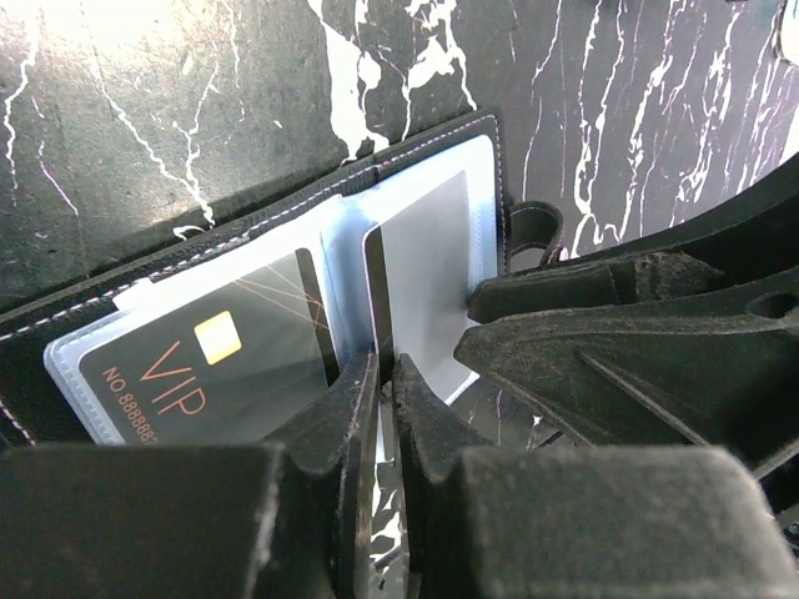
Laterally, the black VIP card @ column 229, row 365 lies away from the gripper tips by 3.6 cm to the left.
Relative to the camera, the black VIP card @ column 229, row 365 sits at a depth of 11.5 cm.
